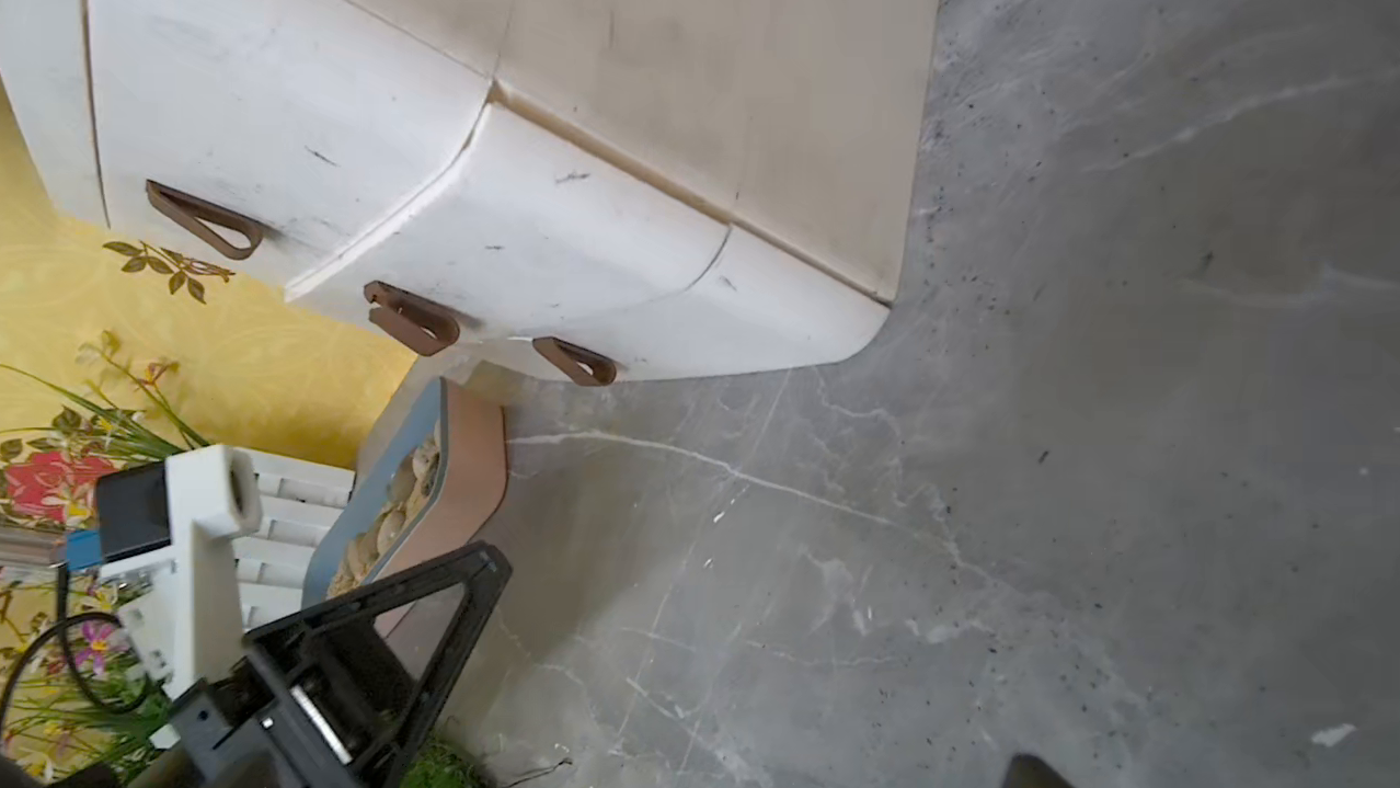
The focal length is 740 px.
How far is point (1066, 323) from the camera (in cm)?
21.1
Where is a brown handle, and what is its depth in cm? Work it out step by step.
Position in the image: (408, 318)
Opposite edges: (365, 298), (454, 342)
Size in the image = √((454 − 365)² + (342 − 298)²) = 99 px
Real size ≈ 4.2 cm
Distance from the camera = focal length × real size ÷ size in the image = 740 × 4.2 ÷ 99 = 31.4 cm
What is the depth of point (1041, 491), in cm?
20.3
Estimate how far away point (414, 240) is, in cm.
23.2
